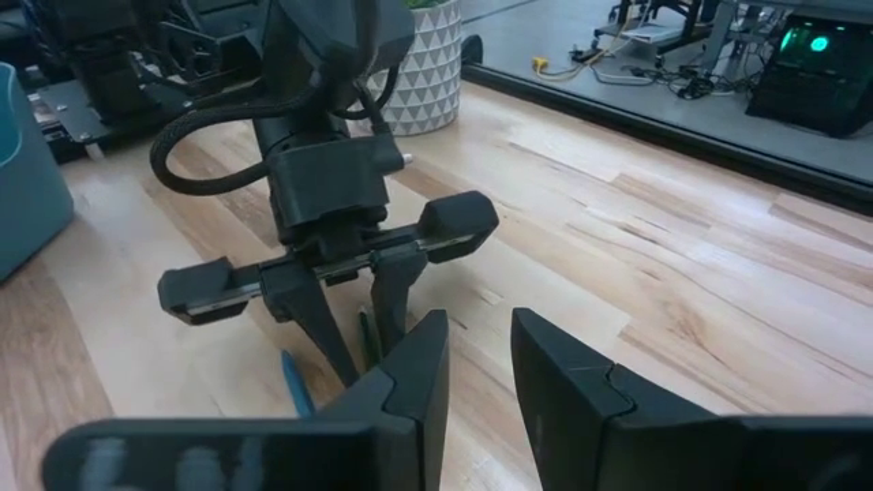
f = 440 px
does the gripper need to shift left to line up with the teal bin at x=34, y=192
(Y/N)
Y
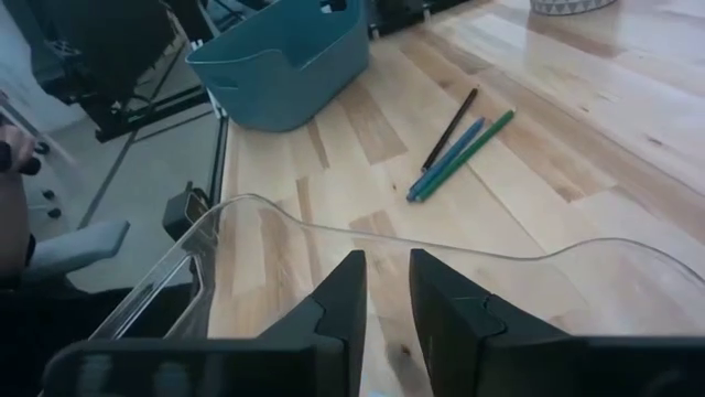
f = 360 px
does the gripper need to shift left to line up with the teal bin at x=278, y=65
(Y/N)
Y
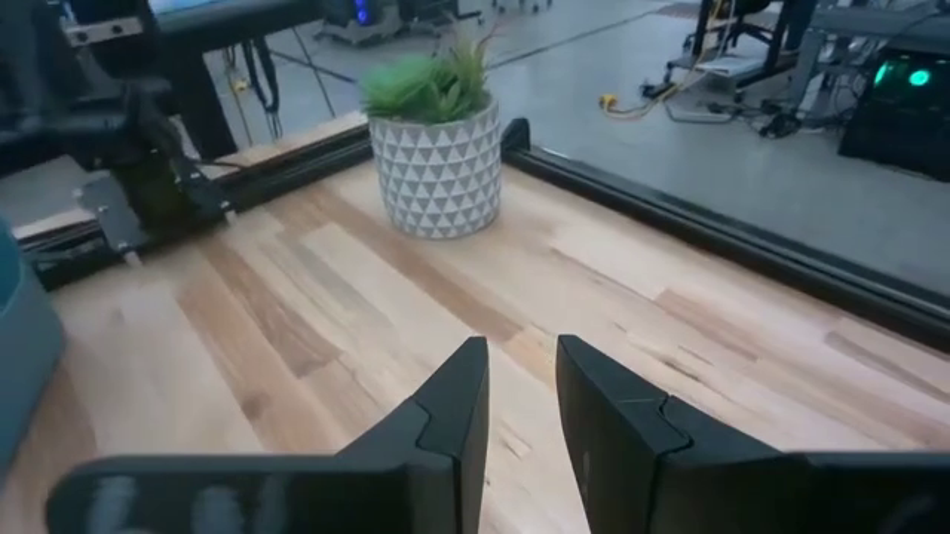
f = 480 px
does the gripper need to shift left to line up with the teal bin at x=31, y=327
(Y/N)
Y
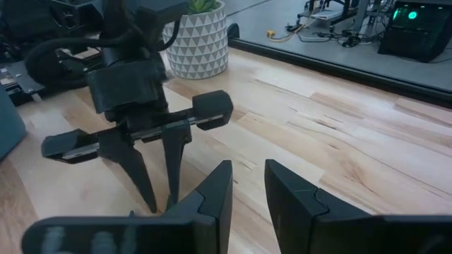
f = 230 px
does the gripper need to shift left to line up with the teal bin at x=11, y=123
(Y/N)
Y
